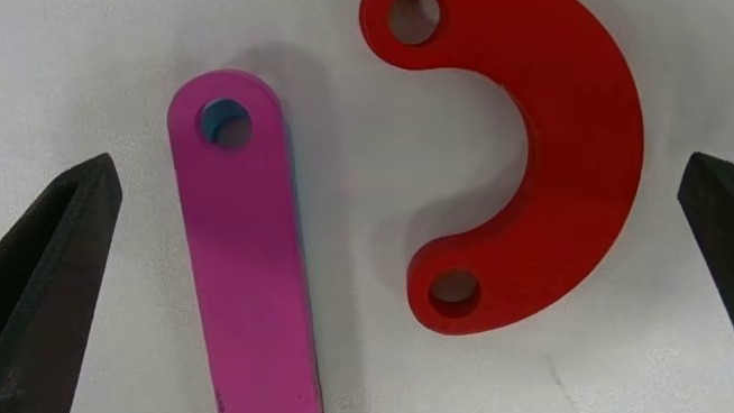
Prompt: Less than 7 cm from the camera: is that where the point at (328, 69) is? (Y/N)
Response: N

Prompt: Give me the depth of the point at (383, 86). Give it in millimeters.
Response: 129 mm

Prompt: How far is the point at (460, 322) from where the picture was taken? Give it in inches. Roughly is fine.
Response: 5 in

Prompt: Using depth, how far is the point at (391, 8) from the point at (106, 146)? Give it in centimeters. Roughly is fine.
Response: 6 cm

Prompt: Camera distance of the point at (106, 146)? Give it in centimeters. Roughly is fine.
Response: 14 cm

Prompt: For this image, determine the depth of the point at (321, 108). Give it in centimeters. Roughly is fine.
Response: 13 cm

